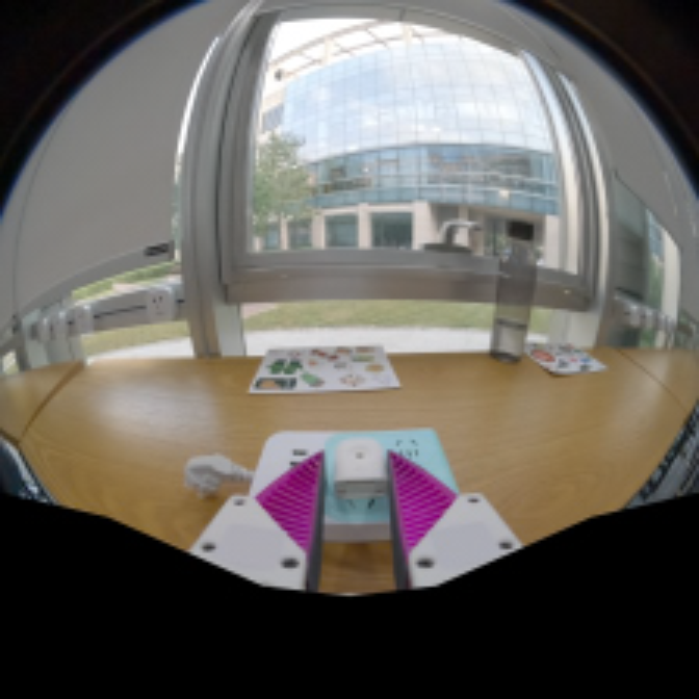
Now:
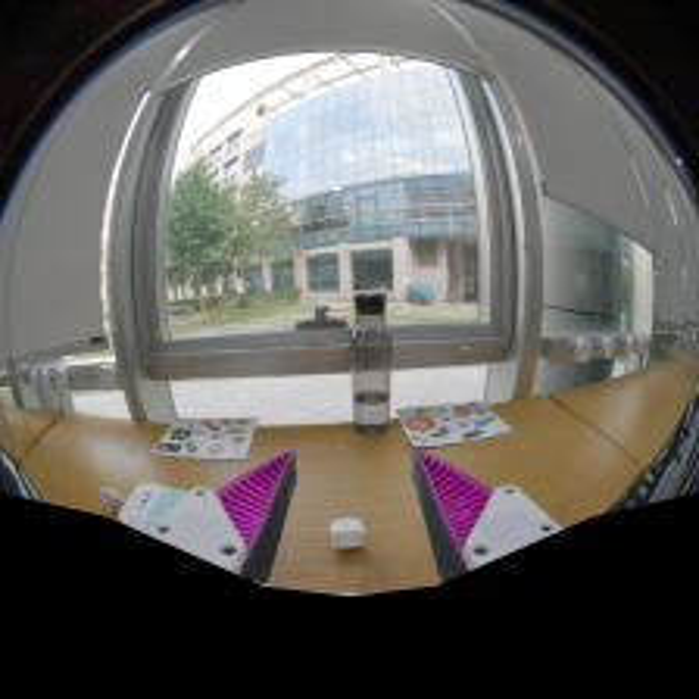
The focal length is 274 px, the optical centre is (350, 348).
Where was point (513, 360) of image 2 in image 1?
[594, 311]
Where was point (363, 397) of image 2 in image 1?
[504, 325]
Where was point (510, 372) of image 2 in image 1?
[592, 321]
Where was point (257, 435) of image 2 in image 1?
[393, 362]
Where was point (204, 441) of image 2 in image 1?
[327, 372]
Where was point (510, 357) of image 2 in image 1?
[591, 308]
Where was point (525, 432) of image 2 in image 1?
[615, 371]
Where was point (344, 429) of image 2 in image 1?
[482, 357]
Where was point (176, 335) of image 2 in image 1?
[266, 251]
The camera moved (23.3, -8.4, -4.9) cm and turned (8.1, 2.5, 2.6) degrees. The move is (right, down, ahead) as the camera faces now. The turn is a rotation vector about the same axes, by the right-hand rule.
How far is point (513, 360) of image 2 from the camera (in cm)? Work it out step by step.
Match in image 1: (594, 311)
Lens distortion: too large to triangulate
Depth by eye ≈ 58.0 cm
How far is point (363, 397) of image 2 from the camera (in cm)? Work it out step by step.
Match in image 1: (504, 325)
Lens distortion: too large to triangulate
Depth by eye ≈ 48.2 cm
